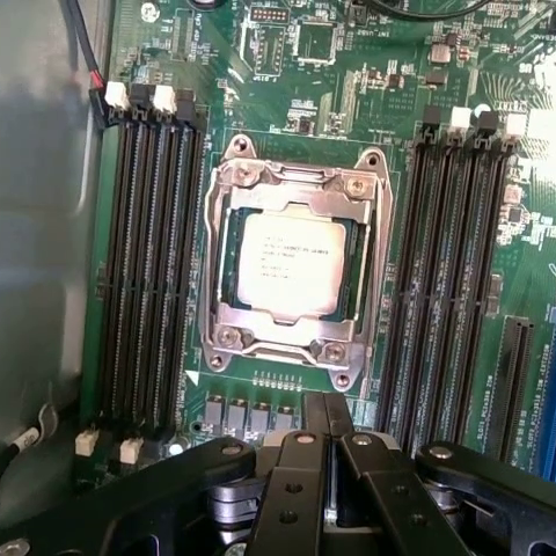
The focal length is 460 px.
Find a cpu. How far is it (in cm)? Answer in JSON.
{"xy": [289, 266], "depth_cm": 19.1}
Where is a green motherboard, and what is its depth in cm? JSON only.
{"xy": [300, 81], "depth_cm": 19.3}
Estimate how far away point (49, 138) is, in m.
0.173
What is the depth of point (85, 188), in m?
0.200
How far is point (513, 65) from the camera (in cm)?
18.4
